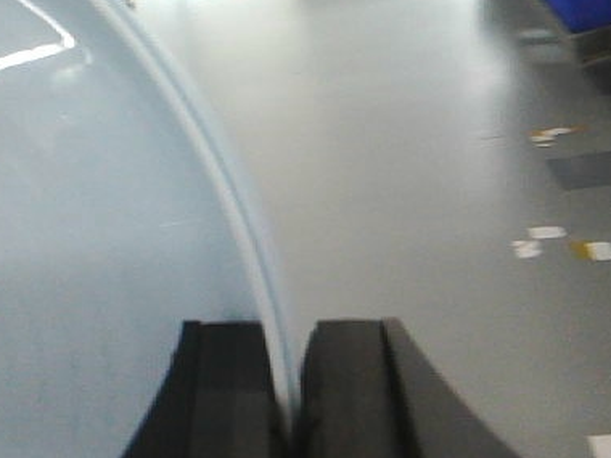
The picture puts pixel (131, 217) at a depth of 0.5ft.
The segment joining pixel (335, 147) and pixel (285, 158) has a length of 0.5ft.
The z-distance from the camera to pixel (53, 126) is 0.5ft.
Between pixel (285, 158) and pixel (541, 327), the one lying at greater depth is pixel (285, 158).
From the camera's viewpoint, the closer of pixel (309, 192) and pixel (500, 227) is pixel (500, 227).
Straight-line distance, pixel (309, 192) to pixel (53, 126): 7.0ft.
